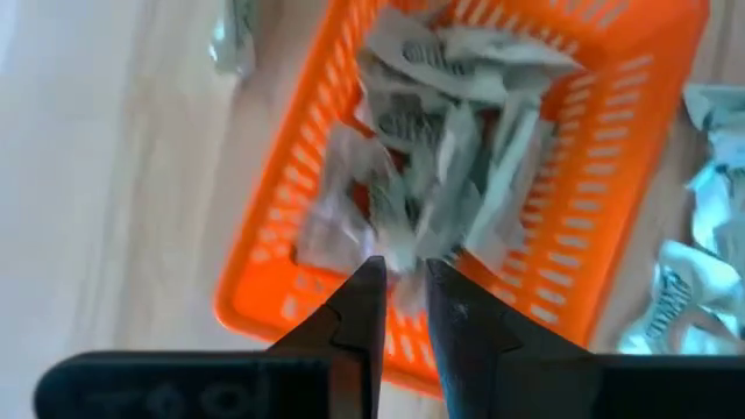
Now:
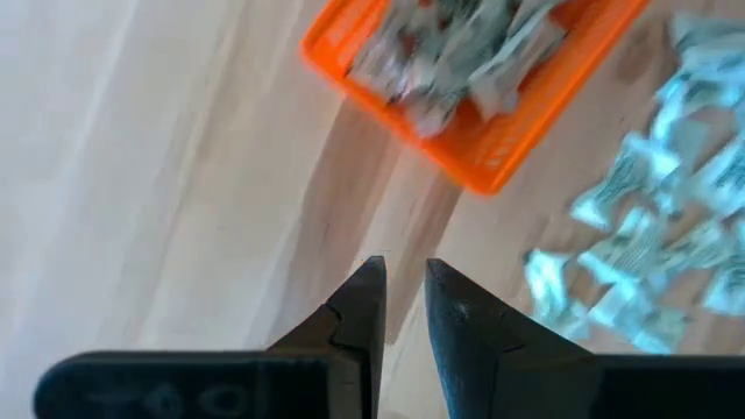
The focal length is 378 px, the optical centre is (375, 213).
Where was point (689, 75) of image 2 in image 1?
[726, 166]
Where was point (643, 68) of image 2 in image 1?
[659, 156]
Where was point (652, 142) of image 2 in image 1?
[697, 249]
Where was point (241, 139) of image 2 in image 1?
hidden
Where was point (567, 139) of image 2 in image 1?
hidden
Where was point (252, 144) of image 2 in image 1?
hidden
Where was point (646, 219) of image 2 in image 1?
[711, 342]
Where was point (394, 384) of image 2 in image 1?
out of view
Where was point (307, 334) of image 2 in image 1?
on the gripper
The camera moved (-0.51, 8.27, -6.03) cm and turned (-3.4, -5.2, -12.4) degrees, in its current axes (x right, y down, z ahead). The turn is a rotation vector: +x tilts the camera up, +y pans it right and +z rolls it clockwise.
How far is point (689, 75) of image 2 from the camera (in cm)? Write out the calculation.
Match in image 1: (726, 166)
Lens distortion: small
Corrected for the turn = (726, 166) rotated by (3.4, 5.2, 12.4) degrees = (802, 226)
Shift in y = 226 - 75 = 151 px
Pixels from centre = 226 - 213 = 13 px
Depth = (focal length * move down - pixels from centre * move ahead) / shift = (378 * 8.27 - 13 * (-6.03)) / 151 = (3126.06 - (-78.39)) / 151 = 3204.45 / 151 = 21.2 cm
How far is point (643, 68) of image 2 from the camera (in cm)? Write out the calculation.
Match in image 1: (659, 156)
Lens distortion: small
Corrected for the turn = (659, 156) rotated by (3.4, 5.2, 12.4) degrees = (727, 199)
Shift in y = 199 - 68 = 131 px
Pixels from centre = 199 - 213 = -14 px
Depth = (focal length * move down - pixels from centre * move ahead) / shift = (378 * 8.27 - (-14) * (-6.03)) / 131 = (3126.06 - 84.42) / 131 = 3041.64 / 131 = 23.2 cm
